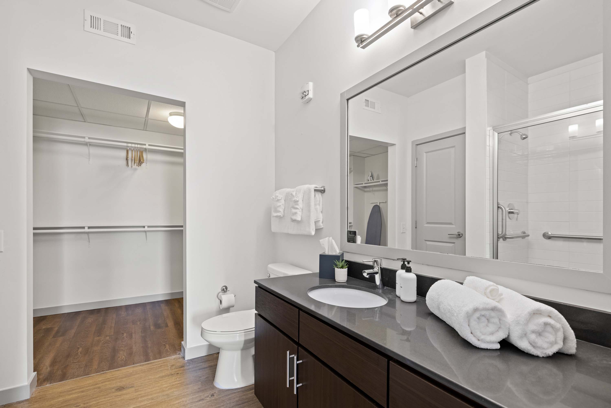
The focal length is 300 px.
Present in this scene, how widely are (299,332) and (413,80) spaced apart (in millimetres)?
1259

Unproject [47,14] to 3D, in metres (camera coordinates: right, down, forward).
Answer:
(-1.60, -1.18, 1.88)

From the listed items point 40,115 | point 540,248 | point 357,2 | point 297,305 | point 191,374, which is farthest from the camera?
point 40,115

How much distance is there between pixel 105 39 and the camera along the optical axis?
205 cm

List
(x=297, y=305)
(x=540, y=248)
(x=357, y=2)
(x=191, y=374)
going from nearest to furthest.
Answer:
(x=540, y=248) < (x=297, y=305) < (x=357, y=2) < (x=191, y=374)

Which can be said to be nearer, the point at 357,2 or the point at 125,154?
the point at 357,2

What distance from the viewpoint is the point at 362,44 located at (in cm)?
160

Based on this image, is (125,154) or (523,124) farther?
(125,154)

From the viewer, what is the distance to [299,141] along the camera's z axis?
2.36 meters

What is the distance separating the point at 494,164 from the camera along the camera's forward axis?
3.60ft

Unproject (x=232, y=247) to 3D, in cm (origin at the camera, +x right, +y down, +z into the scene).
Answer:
(-61, 36, 251)

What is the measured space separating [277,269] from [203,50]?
1.83m

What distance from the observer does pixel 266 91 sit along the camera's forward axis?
8.95 feet

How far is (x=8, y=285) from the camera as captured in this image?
5.75 ft

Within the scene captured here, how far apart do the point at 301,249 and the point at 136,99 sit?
2251 millimetres

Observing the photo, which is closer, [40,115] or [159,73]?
[159,73]

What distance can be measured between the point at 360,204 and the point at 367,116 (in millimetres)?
502

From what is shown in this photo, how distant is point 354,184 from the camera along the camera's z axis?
1.80 meters

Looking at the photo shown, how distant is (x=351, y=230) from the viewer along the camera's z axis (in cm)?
183

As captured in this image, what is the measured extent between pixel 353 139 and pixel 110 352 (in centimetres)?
251

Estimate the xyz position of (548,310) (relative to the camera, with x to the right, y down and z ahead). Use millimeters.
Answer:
(617, 271, 769)

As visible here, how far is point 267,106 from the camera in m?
2.73

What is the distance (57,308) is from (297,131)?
11.0 feet
